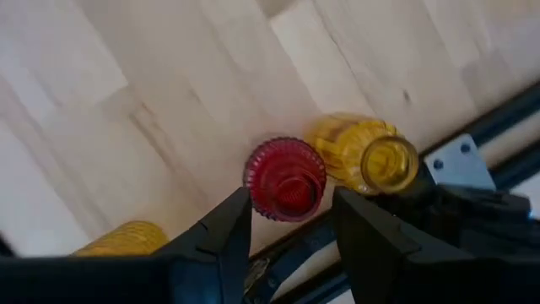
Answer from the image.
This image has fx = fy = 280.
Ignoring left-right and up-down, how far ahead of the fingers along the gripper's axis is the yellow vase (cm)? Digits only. 6.3
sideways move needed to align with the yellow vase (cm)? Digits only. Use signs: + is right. +5.1
